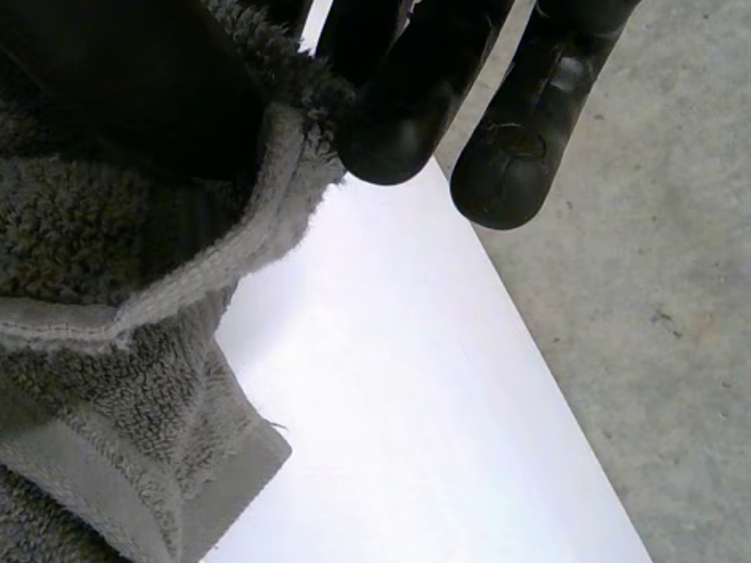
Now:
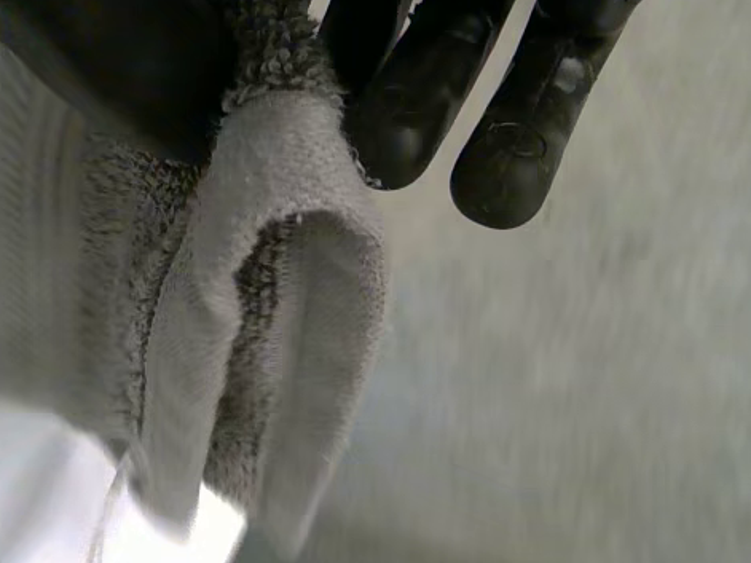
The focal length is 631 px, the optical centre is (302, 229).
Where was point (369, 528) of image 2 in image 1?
out of view
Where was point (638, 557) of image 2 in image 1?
out of view
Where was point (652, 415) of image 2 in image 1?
out of view
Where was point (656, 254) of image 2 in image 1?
out of view
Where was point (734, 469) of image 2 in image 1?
out of view
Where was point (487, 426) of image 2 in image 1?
out of view
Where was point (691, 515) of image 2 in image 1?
out of view
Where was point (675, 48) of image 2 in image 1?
out of view
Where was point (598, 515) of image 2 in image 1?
out of view
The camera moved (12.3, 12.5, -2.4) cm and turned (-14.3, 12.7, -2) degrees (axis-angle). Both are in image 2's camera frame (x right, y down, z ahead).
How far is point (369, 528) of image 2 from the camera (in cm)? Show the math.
Match in image 1: out of view, so can't triangulate
Depth by eye ≈ 83.8 cm
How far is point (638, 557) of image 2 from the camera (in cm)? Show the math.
Match in image 1: out of view, so can't triangulate
Depth by eye ≈ 72.5 cm
